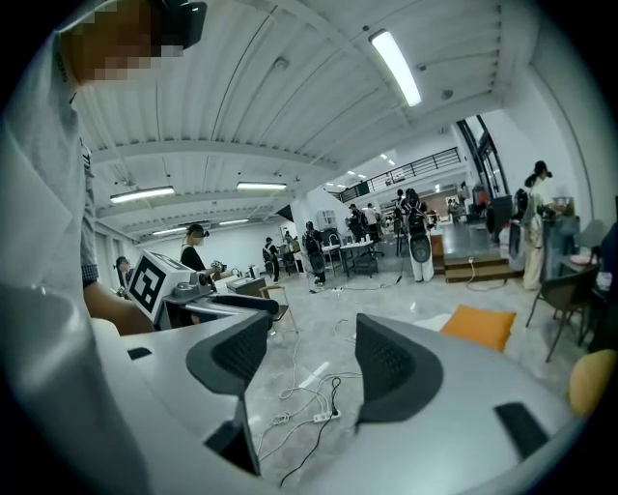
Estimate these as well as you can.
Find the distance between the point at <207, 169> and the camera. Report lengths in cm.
222.4 cm, roughly.
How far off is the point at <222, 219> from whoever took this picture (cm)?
Around 451.7 cm.
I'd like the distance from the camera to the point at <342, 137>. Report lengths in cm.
Approximately 226.5 cm.
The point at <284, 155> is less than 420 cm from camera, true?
Yes.
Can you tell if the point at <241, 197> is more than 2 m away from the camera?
Yes.
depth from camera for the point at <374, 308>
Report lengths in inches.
71.3 in.
